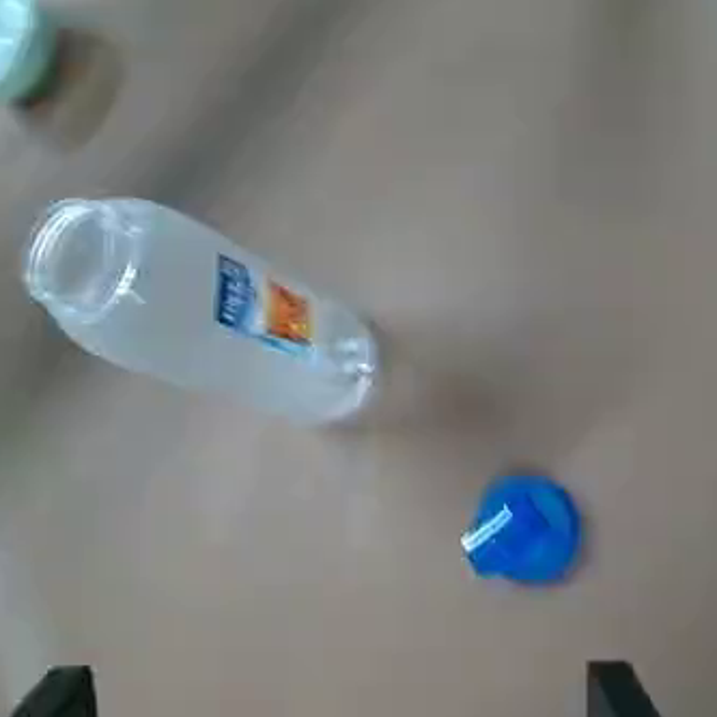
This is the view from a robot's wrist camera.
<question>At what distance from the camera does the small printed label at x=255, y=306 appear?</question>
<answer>47.4 centimetres</answer>
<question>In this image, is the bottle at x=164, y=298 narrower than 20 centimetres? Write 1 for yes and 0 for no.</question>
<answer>1</answer>
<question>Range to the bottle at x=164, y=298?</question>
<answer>42.3 centimetres</answer>
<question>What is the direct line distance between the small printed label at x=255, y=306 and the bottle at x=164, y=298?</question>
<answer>6.3 centimetres</answer>
